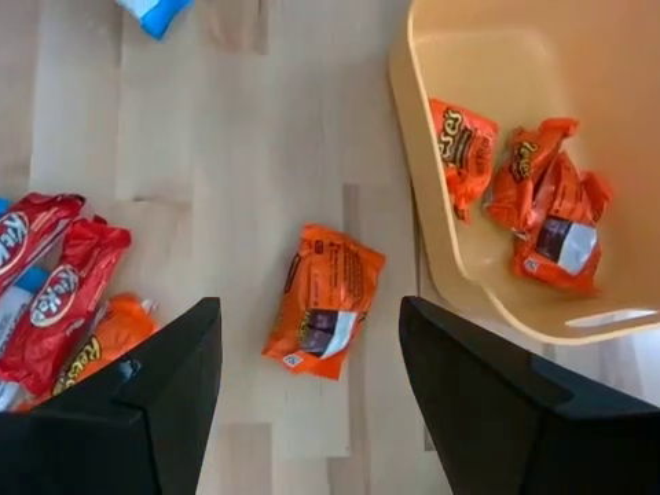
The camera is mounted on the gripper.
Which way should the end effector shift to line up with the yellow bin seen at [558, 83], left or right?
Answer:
right
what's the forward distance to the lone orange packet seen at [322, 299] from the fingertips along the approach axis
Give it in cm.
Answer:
12 cm
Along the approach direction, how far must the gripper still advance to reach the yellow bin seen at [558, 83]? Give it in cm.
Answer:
21 cm
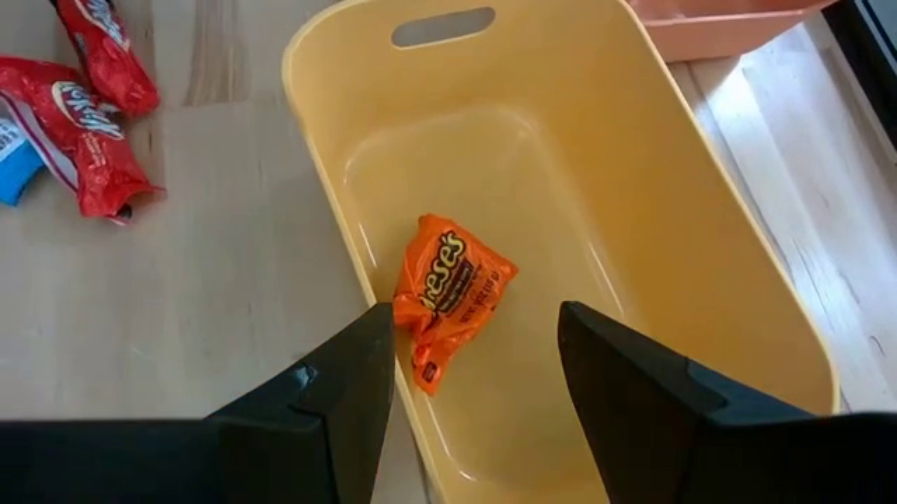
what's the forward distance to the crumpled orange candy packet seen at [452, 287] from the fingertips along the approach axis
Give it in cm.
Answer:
8 cm
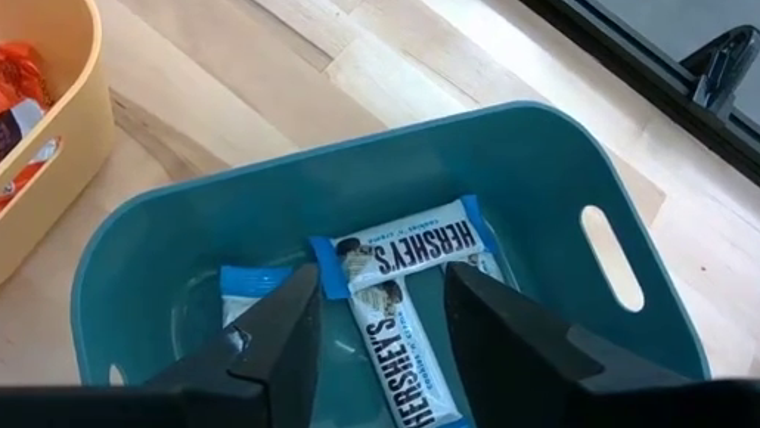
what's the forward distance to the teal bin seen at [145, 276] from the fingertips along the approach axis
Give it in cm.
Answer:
7 cm
